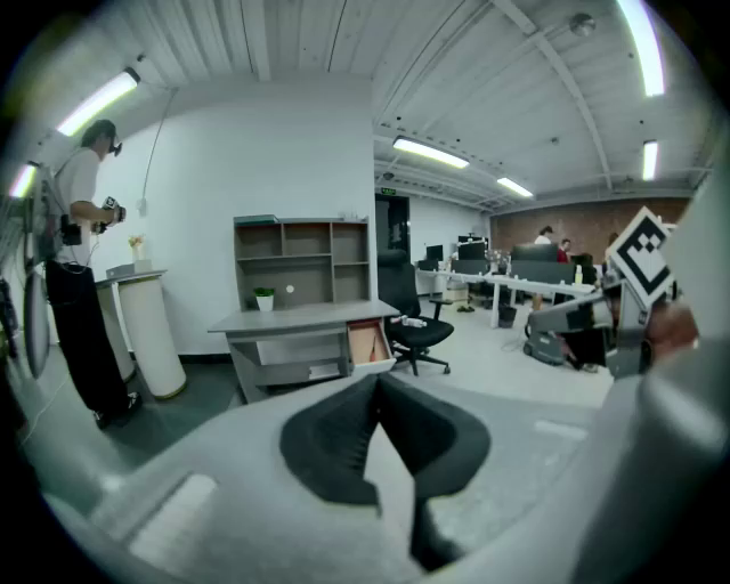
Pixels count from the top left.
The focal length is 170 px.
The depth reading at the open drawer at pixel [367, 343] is 1.0 m.
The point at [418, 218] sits 4.2 m from the camera.
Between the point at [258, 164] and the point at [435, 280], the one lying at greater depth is the point at [435, 280].
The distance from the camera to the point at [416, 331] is 1.4 m.
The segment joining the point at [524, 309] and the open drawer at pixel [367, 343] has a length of 3.9 m.
